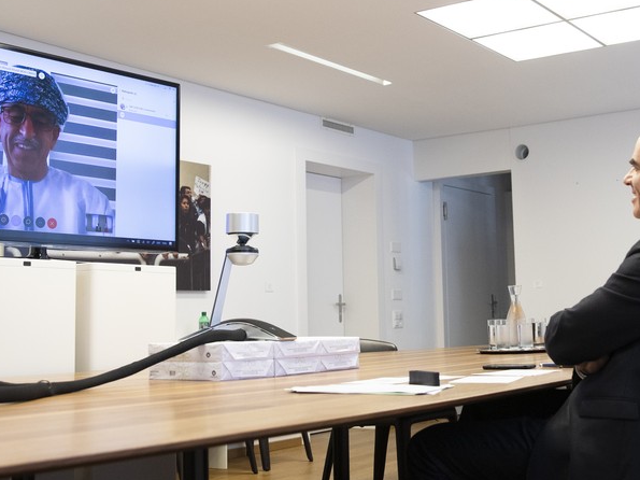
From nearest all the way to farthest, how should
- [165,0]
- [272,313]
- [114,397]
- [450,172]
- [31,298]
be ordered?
[114,397], [31,298], [165,0], [272,313], [450,172]

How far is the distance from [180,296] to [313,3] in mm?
2160

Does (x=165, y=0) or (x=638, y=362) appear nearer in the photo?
(x=638, y=362)

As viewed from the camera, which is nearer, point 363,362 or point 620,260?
point 363,362

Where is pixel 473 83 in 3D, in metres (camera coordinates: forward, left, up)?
(5.97, -1.13, 1.15)

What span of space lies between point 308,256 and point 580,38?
2.99 metres

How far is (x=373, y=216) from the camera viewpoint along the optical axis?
23.9ft

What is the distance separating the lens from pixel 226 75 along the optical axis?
5.59m

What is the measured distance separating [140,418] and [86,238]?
1012mm

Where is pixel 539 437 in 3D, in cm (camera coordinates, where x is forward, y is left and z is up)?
(166, -46, -41)

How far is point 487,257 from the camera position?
28.7 ft

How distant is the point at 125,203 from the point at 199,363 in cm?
58

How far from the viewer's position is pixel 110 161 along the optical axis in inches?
80.1

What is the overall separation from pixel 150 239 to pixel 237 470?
301 cm

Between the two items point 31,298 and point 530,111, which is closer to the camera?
point 31,298

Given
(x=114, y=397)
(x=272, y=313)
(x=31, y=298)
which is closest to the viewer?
(x=114, y=397)

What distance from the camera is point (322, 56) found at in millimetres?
5231

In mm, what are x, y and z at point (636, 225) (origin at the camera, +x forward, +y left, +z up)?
(6744, -2646, 121)

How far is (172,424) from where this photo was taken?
972 mm

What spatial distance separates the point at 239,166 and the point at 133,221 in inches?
156

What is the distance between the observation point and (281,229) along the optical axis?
20.7ft

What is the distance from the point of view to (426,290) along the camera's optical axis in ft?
25.8

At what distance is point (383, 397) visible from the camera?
1.29 m
